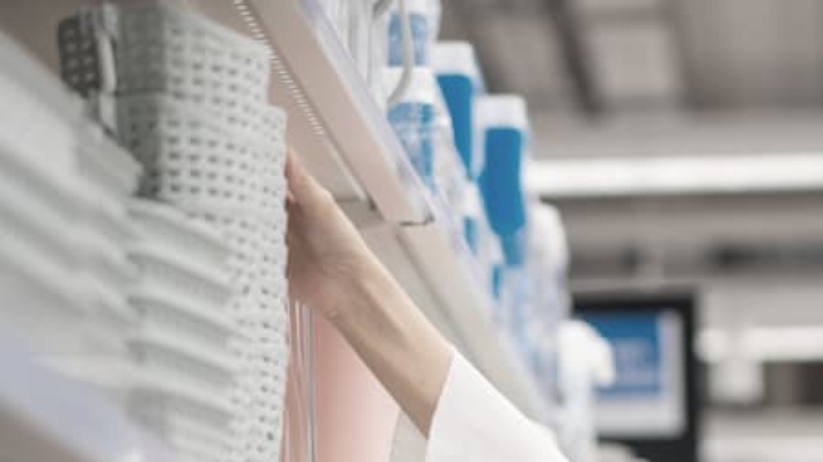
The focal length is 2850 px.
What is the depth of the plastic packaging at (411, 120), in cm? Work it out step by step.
Edge pixels: (426, 67), (423, 183)
Physical size ≈ 8.2 cm
Apparent size = sqrt((426 - 423)^2 + (183 - 67)^2) = 116 px
Depth = focal length * physical size / apparent size = 2850 * 8.2 / 116 = 201.5 cm
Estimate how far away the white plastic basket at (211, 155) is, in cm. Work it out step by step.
Edge pixels: (118, 138), (285, 153)
Physical size ≈ 8.6 cm
Apparent size = sqrt((285 - 118)^2 + (153 - 138)^2) = 168 px
Depth = focal length * physical size / apparent size = 2850 * 8.6 / 168 = 145.9 cm
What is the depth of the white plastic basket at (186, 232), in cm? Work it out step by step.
Edge pixels: (130, 223), (229, 250)
Physical size ≈ 5.2 cm
Apparent size = sqrt((229 - 130)^2 + (250 - 223)^2) = 103 px
Depth = focal length * physical size / apparent size = 2850 * 5.2 / 103 = 143.9 cm
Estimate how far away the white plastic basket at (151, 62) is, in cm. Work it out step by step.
Edge pixels: (58, 42), (271, 59)
Physical size ≈ 11.0 cm
Apparent size = sqrt((271 - 58)^2 + (59 - 42)^2) = 214 px
Depth = focal length * physical size / apparent size = 2850 * 11.0 / 214 = 146.5 cm
